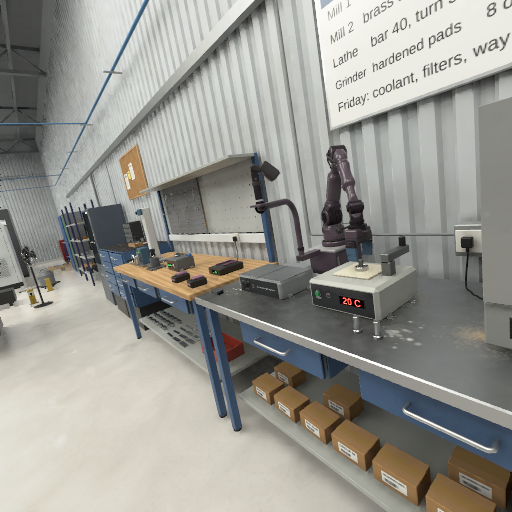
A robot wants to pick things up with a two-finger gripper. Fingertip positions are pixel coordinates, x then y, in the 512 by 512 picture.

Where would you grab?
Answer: [[368, 331], [386, 331]]

